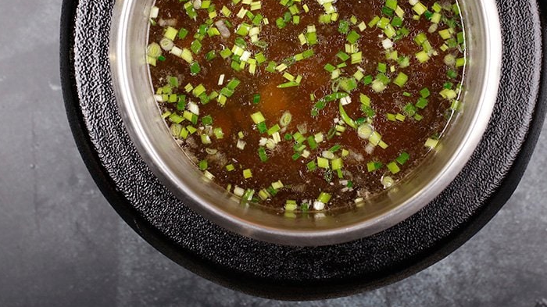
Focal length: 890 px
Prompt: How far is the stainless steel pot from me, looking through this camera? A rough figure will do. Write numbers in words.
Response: sixty-two centimetres

